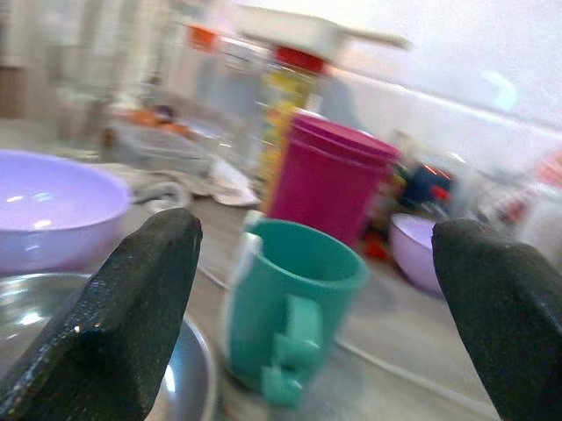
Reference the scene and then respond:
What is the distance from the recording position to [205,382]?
0.601 ft

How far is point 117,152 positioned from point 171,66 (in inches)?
13.51

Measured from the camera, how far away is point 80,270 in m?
0.229

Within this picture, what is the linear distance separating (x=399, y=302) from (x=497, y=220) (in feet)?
0.772

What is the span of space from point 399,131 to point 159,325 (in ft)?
2.072

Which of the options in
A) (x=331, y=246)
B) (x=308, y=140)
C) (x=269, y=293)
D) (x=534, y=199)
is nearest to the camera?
(x=269, y=293)

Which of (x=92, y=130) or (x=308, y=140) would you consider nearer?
(x=308, y=140)

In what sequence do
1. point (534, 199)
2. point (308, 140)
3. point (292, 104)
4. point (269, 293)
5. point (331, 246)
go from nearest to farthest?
point (269, 293), point (331, 246), point (308, 140), point (534, 199), point (292, 104)

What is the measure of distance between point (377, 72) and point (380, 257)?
347 mm

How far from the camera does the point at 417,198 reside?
565 mm

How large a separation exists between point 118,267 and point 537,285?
0.075m

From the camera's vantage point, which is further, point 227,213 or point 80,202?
point 227,213

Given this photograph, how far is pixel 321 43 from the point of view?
1.671 feet

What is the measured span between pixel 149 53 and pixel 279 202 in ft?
1.997

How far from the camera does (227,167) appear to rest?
56.9 centimetres

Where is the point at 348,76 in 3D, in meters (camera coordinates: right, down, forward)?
(0.127, -0.241, 0.662)

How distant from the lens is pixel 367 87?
2.139ft

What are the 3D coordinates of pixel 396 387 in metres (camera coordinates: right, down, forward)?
(0.089, 0.139, 0.269)

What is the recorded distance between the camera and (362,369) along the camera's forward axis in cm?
27.6

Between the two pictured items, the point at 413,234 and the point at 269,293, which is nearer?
the point at 269,293

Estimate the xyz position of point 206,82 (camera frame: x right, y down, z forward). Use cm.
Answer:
(-15.8, -26.5, 76.0)

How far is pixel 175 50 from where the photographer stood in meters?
0.772

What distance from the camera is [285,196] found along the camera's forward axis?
33.8 centimetres
